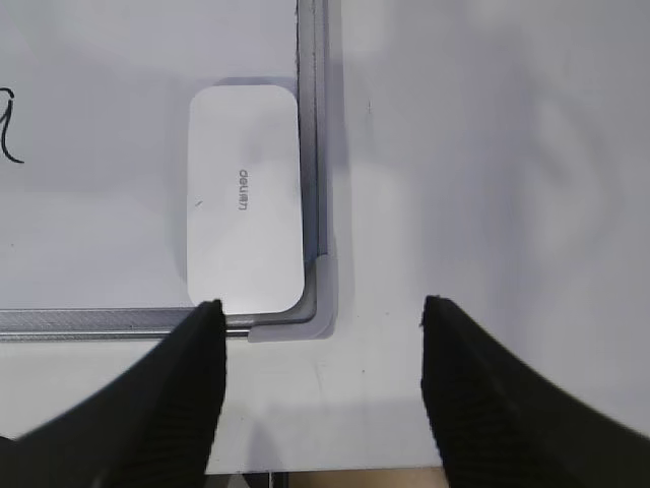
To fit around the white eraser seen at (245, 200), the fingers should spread 6.0 centimetres.
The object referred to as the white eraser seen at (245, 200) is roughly 12.9 centimetres long.
